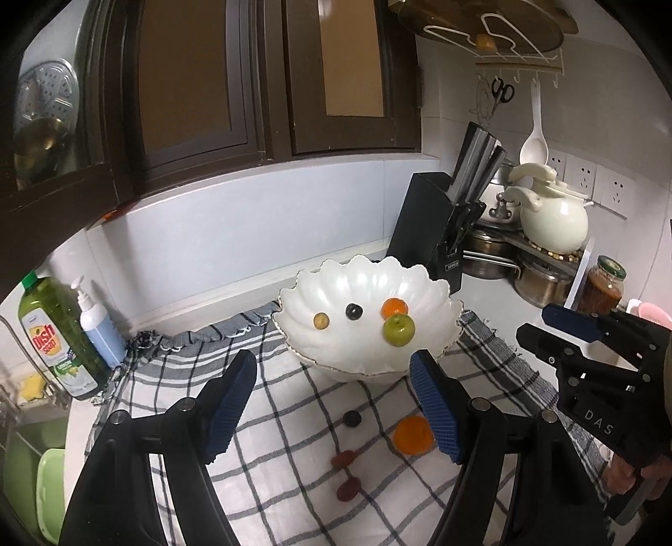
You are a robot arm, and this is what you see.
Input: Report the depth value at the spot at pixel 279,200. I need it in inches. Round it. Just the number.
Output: 17
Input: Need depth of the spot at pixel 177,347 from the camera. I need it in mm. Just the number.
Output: 387
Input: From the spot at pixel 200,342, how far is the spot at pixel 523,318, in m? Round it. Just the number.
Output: 0.62
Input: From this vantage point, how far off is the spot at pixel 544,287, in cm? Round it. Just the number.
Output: 40
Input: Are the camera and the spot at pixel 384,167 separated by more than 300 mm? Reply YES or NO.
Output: YES.
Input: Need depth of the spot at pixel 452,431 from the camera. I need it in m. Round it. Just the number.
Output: 0.06
